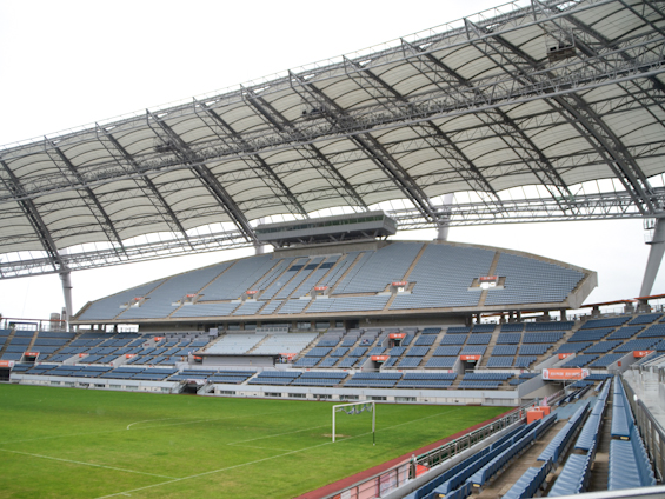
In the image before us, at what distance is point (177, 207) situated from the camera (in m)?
57.6

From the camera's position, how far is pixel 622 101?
35279 millimetres

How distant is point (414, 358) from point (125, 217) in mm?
35502

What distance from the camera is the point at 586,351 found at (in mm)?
39333

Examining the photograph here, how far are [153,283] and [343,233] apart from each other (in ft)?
94.5

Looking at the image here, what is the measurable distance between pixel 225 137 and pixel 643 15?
28.3 meters

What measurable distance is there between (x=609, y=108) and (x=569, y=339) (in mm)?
17572

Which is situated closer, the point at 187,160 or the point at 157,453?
the point at 157,453

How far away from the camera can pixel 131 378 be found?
173 feet

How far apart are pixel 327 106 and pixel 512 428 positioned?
81.1ft

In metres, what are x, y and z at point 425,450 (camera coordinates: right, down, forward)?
(3.72, 8.05, 21.55)

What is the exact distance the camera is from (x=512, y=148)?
43.1 meters

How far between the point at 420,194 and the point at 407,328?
13.1 meters

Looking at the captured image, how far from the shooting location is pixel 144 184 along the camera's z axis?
54.0 metres

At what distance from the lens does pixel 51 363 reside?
61103 mm

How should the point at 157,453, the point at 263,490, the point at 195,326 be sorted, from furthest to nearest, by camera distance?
the point at 195,326 > the point at 157,453 > the point at 263,490

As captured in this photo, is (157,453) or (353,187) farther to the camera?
(353,187)

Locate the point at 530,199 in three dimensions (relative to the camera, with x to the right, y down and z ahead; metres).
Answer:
(17.23, -4.37, 47.17)

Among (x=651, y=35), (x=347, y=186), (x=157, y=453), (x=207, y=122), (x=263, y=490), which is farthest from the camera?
(x=347, y=186)

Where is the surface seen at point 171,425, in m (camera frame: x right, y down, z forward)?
(-8.75, 9.54, 28.70)

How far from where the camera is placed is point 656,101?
112 ft

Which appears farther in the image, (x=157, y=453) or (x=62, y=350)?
(x=62, y=350)

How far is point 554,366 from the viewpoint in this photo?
38.9m
